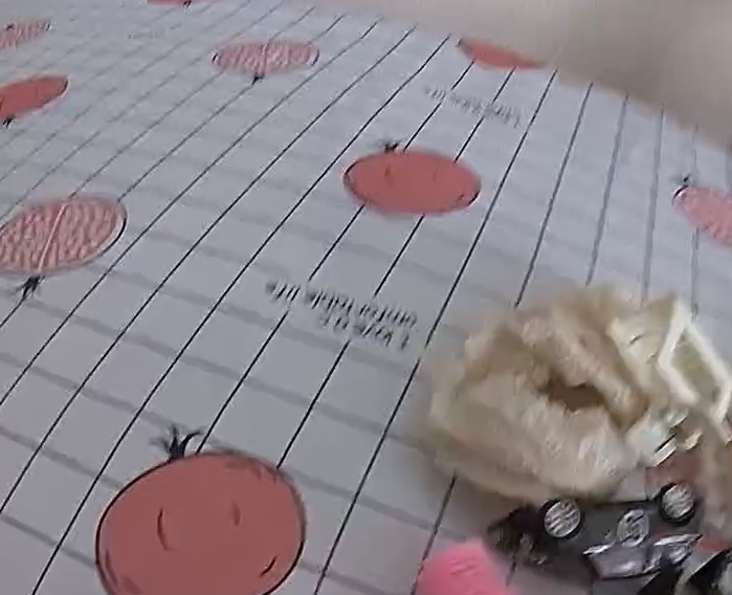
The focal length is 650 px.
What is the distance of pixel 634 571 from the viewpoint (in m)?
0.178

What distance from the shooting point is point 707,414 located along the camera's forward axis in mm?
199

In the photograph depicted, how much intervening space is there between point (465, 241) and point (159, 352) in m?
0.154

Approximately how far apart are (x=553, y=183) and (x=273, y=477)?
242 millimetres

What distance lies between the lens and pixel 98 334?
10.05 inches

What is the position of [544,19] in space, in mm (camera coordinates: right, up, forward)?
(144, 255, 521)

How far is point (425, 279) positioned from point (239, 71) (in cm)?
23.4

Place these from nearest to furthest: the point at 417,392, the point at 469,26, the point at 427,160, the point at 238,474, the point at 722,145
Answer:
the point at 238,474
the point at 417,392
the point at 427,160
the point at 722,145
the point at 469,26

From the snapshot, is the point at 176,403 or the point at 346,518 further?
the point at 176,403

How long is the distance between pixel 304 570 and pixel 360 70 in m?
0.350

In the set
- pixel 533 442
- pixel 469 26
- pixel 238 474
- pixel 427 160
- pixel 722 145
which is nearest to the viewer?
pixel 533 442

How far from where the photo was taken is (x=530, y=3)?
0.516 metres

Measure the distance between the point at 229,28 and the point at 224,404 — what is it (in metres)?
0.364

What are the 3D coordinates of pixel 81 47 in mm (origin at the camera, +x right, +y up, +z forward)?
(-229, 214, 459)

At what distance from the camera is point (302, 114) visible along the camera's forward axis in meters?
0.387

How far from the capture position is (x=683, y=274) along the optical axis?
12.73 inches

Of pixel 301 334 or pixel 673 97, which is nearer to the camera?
pixel 301 334

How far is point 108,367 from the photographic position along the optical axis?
244 mm

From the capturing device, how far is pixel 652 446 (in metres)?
0.211

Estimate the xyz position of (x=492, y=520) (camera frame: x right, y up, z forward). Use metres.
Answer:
(0.044, -0.077, 0.211)

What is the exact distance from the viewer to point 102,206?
31.5 cm

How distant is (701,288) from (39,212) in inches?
13.95

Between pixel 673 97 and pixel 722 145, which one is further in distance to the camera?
pixel 673 97
